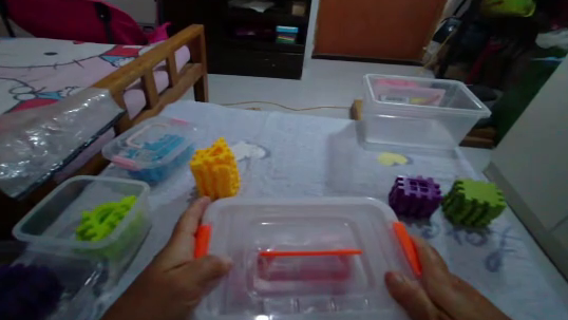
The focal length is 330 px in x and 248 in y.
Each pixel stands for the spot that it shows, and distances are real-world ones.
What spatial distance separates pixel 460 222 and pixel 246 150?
34.7 centimetres

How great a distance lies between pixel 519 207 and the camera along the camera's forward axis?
1213mm

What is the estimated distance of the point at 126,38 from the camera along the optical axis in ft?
3.901

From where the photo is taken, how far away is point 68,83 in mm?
906

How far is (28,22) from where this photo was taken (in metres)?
1.118

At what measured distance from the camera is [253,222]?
13.70 inches

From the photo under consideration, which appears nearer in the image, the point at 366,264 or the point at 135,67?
the point at 366,264

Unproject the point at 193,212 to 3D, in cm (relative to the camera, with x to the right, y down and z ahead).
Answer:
(-8.7, 6.3, 33.7)

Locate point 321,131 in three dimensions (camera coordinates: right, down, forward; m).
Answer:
(0.077, -0.079, 0.658)

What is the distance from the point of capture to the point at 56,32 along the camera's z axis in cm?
113.8

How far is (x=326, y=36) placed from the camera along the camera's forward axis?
2479 mm

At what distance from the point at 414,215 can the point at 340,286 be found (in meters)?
0.233

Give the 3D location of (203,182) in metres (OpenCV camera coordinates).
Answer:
(-0.107, 0.035, 0.454)

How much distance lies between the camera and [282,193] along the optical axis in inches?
20.21

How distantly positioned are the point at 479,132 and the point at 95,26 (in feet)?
6.022

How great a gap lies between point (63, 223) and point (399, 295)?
0.405m

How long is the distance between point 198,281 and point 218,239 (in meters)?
0.060

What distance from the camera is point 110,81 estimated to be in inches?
24.54

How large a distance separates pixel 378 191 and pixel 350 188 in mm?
42
